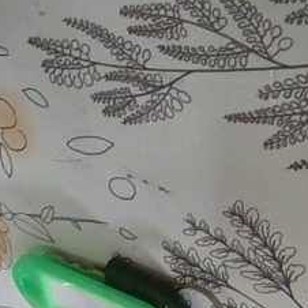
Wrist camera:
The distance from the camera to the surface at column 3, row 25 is 10.6 cm.
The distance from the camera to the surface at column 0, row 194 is 13.0 cm.
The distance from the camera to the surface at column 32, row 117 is 11.4 cm.
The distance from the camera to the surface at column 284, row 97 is 8.7 cm.
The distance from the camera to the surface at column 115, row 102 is 10.3 cm.
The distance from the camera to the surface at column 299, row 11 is 8.0 cm.
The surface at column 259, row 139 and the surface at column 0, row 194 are 6.9 cm apart.
